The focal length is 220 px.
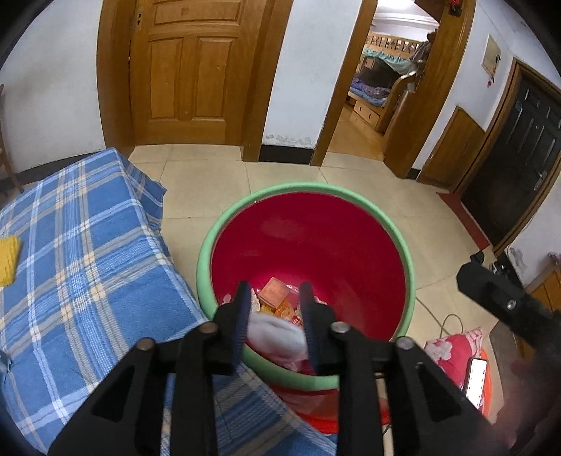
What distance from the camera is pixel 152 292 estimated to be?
13.5cm

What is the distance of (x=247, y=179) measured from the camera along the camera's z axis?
3.833ft

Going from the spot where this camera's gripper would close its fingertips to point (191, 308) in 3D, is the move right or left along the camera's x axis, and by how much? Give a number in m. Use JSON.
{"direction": "left", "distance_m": 0.060}

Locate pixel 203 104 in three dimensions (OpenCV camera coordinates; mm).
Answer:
(-470, -804, 1128)

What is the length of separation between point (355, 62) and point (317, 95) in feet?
1.044

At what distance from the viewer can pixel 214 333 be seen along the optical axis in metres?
0.073

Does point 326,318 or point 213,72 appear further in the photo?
point 213,72

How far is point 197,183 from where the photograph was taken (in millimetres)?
1064

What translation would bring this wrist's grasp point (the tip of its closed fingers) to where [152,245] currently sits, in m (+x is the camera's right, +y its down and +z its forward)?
(-0.107, -0.024, 0.031)

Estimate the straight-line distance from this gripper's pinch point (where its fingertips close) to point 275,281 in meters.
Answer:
0.283

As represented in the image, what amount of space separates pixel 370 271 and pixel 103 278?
1.058ft

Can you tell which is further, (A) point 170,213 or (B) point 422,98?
(B) point 422,98

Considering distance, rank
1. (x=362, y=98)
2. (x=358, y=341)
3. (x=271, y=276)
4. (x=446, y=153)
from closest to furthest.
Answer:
(x=358, y=341) < (x=271, y=276) < (x=446, y=153) < (x=362, y=98)

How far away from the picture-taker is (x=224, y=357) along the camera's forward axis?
0.214ft

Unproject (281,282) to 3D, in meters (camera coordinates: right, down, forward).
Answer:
(0.006, 0.097, 0.409)

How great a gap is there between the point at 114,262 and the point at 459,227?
218.0 cm

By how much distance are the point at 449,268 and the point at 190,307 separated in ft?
4.862

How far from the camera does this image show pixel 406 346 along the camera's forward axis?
6.3 cm

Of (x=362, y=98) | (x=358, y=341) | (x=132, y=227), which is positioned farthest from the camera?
(x=362, y=98)

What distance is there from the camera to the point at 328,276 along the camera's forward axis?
15.28 inches

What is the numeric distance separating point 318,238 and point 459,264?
4.703ft

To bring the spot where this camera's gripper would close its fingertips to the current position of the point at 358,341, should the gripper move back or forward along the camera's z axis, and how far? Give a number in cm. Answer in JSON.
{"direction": "back", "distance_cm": 6.2}

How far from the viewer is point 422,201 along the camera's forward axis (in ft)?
4.946

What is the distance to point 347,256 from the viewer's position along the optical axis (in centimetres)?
33.1

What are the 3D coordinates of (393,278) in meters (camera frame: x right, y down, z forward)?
(0.149, 0.060, 0.245)

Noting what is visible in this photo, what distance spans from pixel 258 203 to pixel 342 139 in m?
2.014

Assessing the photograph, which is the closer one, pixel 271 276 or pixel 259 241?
pixel 259 241
